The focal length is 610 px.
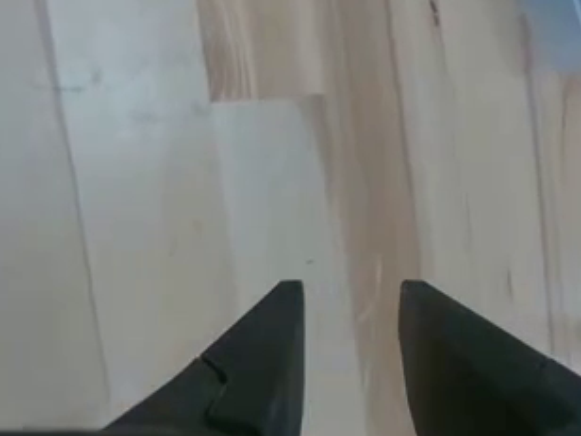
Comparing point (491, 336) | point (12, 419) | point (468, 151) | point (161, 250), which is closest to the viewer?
point (491, 336)

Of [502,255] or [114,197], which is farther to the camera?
[502,255]

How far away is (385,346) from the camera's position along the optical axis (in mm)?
228

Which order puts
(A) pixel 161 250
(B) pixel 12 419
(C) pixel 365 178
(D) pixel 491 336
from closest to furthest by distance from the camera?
(D) pixel 491 336
(B) pixel 12 419
(A) pixel 161 250
(C) pixel 365 178

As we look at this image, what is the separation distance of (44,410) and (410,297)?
0.112 meters

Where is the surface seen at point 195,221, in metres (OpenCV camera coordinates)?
(-0.029, 0.001, 0.186)

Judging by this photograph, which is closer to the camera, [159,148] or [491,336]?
[491,336]

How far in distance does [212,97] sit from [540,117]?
0.538 ft

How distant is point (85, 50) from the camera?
0.166m

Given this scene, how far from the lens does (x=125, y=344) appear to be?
175 mm

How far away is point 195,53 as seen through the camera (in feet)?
0.604

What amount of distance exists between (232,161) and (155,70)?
0.118 feet

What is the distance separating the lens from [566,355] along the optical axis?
291 mm

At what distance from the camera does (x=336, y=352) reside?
21.6 cm

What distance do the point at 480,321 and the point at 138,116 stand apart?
121 mm

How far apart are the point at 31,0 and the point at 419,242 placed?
156 mm

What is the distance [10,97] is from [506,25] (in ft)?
0.668

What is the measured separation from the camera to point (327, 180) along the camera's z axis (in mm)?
212

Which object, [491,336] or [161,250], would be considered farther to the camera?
[161,250]

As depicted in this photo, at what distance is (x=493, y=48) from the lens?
25.8 centimetres

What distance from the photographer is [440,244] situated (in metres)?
0.243

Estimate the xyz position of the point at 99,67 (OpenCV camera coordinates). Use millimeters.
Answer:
(-53, -42, 168)

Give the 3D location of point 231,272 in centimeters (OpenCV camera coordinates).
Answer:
(-1.9, 1.7, 19.2)
